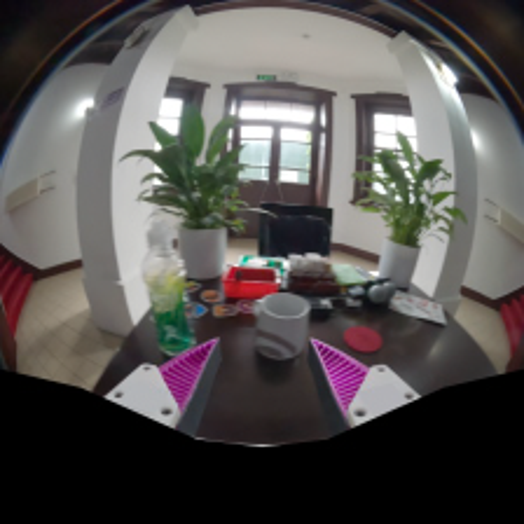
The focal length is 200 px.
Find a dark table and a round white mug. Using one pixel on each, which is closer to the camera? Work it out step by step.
Dark table: at (258, 398), depth ≈ 22.6 cm
Round white mug: at (284, 323), depth ≈ 27.3 cm
Comparison: 22.6 < 27.3
Closer: dark table
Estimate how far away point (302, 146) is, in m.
3.277
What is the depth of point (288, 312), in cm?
33.3
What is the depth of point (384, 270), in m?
0.572
